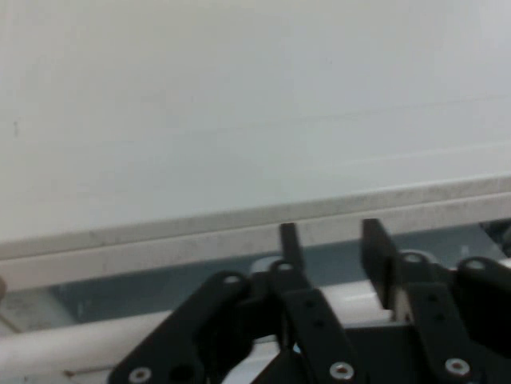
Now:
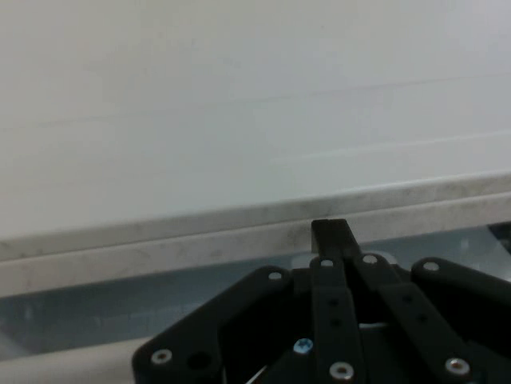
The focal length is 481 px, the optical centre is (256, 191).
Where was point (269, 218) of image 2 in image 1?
[291, 219]
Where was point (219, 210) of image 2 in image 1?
[252, 212]
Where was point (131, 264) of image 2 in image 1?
[183, 256]
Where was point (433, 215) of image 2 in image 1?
[423, 217]
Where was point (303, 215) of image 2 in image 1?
[316, 214]
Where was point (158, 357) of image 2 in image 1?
on the gripper
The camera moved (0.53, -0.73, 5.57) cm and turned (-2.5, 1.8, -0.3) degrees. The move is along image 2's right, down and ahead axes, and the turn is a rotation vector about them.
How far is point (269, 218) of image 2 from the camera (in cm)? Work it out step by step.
In image 1: (291, 219)
Lens distortion: small
Without the rotation = (291, 219) rotated by (2.5, -1.8, 0.3) degrees = (276, 198)
Shift in y = 198 − 218 = -20 px
Pixels from centre = 198 − 191 = 7 px
Depth = (focal length × move down − pixels from centre × move ahead) ÷ shift = (481 × (-0.73) − 7 × 5.57) ÷ (-20) = (-351.13 − 38.99) ÷ (-20) = -390.12 ÷ (-20) = 19.5 cm
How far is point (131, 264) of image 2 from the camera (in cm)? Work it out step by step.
In image 1: (183, 256)
Lens distortion: small
Without the rotation = (183, 256) rotated by (2.5, -1.8, 0.3) degrees = (168, 235)
Shift in x = 168 − 131 = 37 px
Pixels from centre = 168 − 256 = -88 px
Depth = (focal length × move right − pixels from centre × move ahead) ÷ shift = (481 × 0.53 − (-88) × 5.57) ÷ 37 = (254.93 − (-490.16)) ÷ 37 = 745.09 ÷ 37 = 20.1 cm
